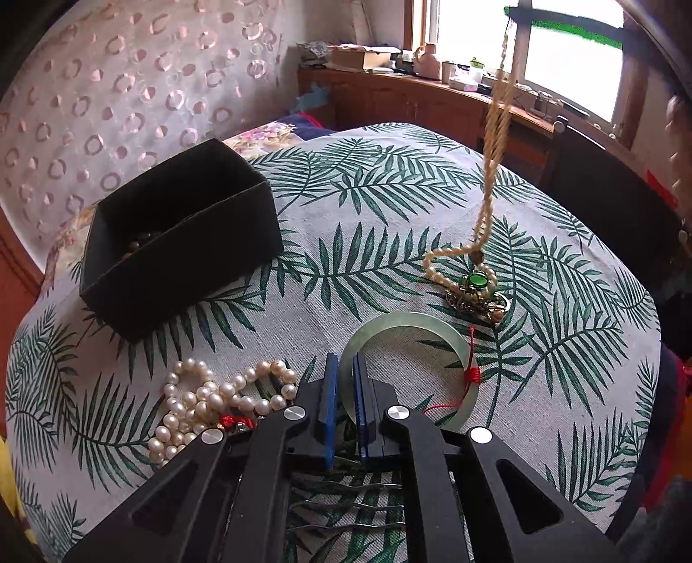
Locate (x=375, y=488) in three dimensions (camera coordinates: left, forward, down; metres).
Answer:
(-0.013, 0.096, 0.087)

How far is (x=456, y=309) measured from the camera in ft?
0.50

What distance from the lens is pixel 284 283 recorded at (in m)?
0.16

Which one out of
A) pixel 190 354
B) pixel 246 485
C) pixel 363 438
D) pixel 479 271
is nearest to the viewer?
pixel 246 485

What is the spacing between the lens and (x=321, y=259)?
177 mm

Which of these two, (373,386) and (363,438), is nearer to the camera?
(363,438)

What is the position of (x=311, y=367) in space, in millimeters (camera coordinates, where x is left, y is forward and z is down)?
(18, 132, 37)

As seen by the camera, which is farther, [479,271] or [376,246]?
[376,246]

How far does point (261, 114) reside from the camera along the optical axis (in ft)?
5.33

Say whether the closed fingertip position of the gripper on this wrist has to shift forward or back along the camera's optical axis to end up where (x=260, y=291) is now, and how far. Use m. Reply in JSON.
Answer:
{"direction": "forward", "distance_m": 0.031}

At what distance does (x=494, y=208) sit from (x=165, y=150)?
2051mm

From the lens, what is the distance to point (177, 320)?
148mm

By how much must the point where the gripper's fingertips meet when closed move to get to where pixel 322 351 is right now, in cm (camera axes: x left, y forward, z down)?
(1.2, 0.7, -0.5)

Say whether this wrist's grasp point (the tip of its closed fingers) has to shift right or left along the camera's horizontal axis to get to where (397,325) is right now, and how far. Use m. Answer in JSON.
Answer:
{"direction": "right", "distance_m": 0.028}

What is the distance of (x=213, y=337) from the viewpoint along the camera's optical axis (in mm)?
141

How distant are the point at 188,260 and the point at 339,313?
93 millimetres

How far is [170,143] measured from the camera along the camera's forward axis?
135.2 centimetres

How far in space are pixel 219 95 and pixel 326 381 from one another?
209.7cm

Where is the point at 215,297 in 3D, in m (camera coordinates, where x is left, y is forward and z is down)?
(0.085, 0.158, 0.002)

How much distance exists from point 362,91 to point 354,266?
1.67 m

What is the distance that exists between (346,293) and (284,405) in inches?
2.94

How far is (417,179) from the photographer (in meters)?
0.24

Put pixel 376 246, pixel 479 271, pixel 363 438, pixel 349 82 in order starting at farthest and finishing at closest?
1. pixel 349 82
2. pixel 376 246
3. pixel 479 271
4. pixel 363 438

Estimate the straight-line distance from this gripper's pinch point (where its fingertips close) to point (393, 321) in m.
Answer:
0.04

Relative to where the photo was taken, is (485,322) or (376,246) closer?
(485,322)

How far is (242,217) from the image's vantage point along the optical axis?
0.14 metres

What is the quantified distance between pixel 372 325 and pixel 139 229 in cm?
22.1
